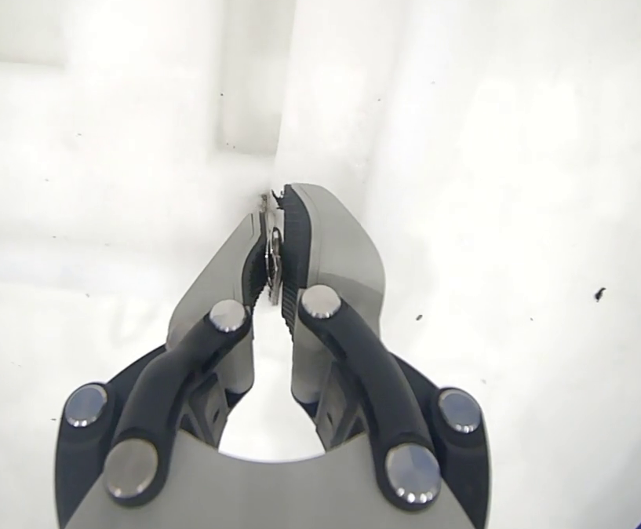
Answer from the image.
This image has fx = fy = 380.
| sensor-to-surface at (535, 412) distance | 10 inches |
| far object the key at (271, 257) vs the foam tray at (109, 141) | the foam tray |
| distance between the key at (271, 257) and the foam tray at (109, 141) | 4 inches |
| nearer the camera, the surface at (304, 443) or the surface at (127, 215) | the surface at (127, 215) |
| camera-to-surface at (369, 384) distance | 3 inches |
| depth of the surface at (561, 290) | 8 inches |
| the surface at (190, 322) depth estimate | 3 inches |
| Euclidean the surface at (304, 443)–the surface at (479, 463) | 8 inches |
